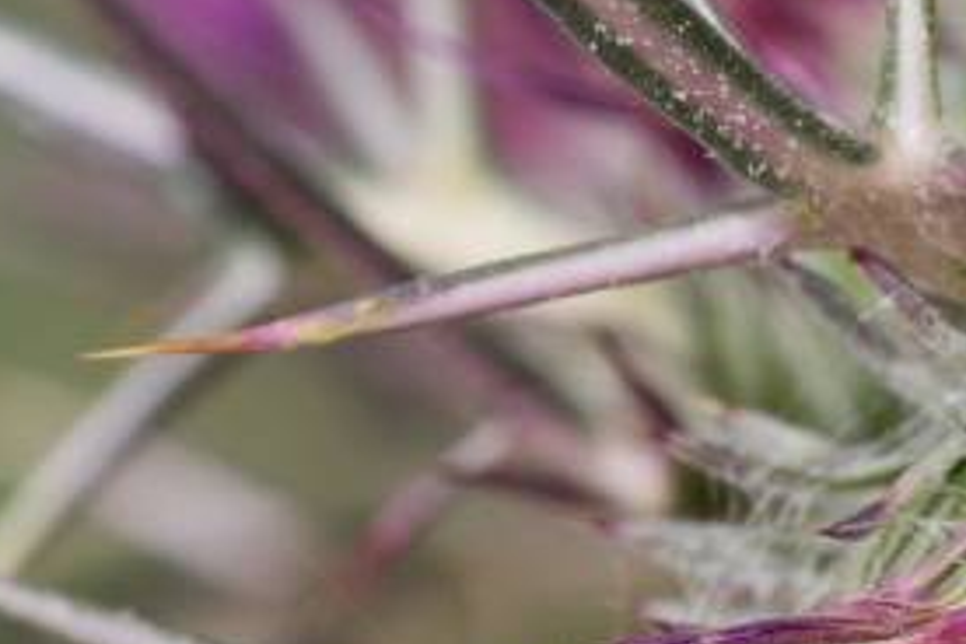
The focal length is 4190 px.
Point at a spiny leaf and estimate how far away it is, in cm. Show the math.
Location: (509, 281)
Edges: (96, 358), (796, 225)
Apparent size = √((796 − 96)² + (358 − 225)²) = 713 px
Actual size ≈ 1.7 cm
Distance from the camera = focal length × actual size ÷ apparent size = 4190 × 1.7 ÷ 713 = 10.0 cm
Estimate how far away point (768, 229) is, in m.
0.101
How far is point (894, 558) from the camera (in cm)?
10.5
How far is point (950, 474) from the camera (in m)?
0.106
